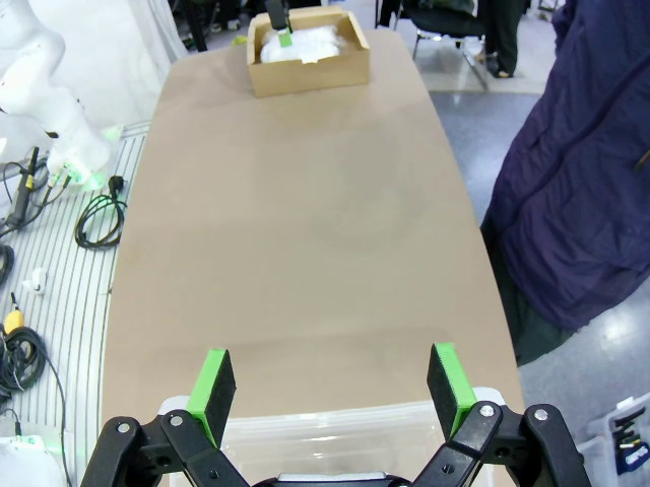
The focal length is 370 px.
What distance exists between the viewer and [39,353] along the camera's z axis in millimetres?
604

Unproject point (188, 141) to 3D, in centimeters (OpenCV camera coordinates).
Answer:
(-27.3, -21.8, 68.1)

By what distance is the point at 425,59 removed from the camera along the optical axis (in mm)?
2238

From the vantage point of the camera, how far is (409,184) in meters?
0.592

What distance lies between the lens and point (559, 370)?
126.4 centimetres

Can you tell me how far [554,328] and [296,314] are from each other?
483 millimetres

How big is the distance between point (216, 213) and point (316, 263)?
0.629ft

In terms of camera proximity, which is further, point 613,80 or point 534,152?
point 534,152

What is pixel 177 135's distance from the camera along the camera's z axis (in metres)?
0.693

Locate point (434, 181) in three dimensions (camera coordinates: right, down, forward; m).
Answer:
(0.181, -0.117, 0.593)

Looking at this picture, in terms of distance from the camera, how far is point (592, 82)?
1.133ft

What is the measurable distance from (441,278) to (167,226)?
1.467 feet

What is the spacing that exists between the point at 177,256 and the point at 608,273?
672 mm

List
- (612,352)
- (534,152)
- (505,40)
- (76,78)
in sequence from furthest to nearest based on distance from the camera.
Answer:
(505,40) > (76,78) > (612,352) > (534,152)

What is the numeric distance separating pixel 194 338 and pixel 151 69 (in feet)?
5.830

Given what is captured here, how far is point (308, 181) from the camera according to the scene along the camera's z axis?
0.607m

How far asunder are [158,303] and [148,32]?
1751 millimetres

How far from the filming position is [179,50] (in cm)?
198.6

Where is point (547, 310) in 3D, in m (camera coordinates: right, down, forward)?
(0.394, 0.107, 0.569)

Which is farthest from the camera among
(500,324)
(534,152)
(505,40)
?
(505,40)

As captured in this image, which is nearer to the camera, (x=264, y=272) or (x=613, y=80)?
(x=613, y=80)

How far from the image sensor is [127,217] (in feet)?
1.981

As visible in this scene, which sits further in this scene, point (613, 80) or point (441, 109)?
point (441, 109)
